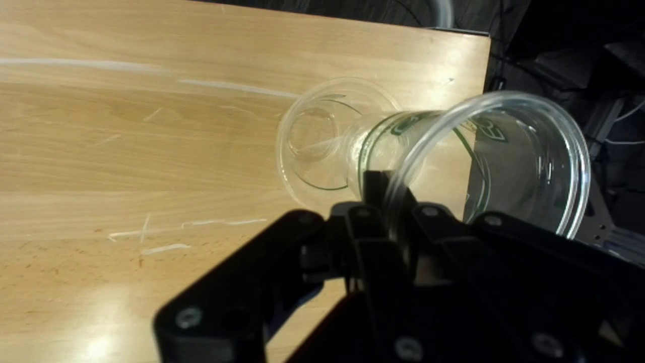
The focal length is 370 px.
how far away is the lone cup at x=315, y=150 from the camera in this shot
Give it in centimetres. Somewhere near 35.3 centimetres.
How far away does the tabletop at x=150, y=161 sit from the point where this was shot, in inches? I'd say 12.8 inches.
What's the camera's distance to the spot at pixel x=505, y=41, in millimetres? I'd estimate 1308 millimetres.
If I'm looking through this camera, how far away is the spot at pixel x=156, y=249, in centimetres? 34.1 centimetres, roughly.
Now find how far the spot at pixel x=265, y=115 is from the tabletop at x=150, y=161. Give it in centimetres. approx 10.8 centimetres
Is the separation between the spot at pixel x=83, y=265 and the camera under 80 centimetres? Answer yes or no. Yes
